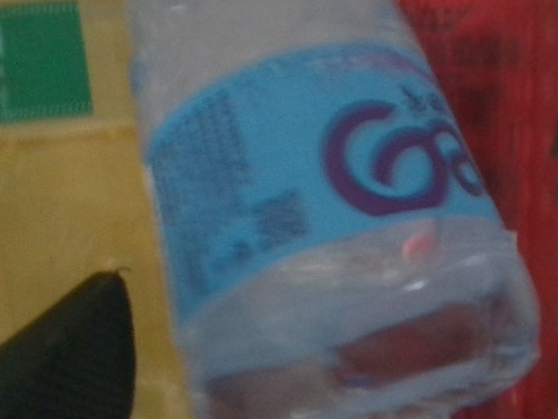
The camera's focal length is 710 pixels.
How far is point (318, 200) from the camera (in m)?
0.121
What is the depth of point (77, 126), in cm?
17.8
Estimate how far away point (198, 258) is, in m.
0.123
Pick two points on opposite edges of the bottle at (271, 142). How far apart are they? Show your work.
Physical size: about 6.0 cm
Opposite edges: (147, 165), (447, 111)
Apparent size = sqrt((447 - 147)^2 + (165 - 111)^2) = 305 px
